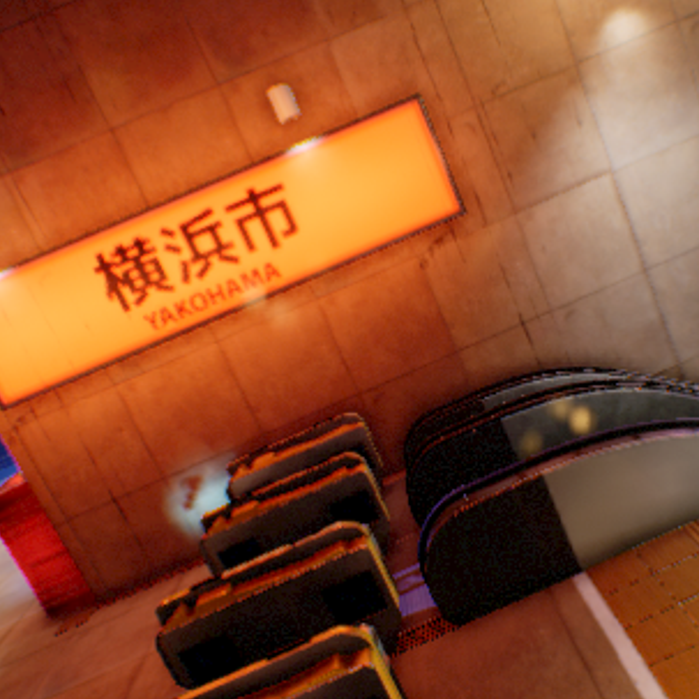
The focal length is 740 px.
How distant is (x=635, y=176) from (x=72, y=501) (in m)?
9.19

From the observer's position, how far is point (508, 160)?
10.0 meters

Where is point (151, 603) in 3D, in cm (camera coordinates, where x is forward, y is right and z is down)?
(1031, -261, 344)

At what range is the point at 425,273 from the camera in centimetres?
1033

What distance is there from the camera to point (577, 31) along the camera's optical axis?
9.73 m

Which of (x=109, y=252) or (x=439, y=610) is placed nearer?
(x=439, y=610)

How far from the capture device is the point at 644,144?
392 inches

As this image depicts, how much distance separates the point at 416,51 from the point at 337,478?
5.68 m

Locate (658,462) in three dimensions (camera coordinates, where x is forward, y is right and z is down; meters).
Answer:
(6.21, 2.75, 1.00)

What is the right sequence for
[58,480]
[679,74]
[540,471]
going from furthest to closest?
[58,480]
[679,74]
[540,471]

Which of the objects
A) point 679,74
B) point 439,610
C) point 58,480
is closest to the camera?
point 439,610

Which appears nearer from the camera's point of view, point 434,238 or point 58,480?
point 434,238

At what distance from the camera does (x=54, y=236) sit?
10.3 metres

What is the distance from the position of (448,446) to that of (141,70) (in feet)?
20.3

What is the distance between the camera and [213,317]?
1028 cm

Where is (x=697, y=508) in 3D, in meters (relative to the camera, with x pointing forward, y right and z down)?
(6.28, 3.15, 1.44)

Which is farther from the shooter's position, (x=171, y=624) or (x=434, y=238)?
(x=434, y=238)

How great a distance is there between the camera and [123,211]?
10243 mm

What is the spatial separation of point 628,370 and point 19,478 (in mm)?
9216

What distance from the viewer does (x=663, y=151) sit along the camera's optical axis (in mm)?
9975

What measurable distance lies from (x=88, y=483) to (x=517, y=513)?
6.89 metres

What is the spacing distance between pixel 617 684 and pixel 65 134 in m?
9.06

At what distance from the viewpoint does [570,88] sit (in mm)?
9856
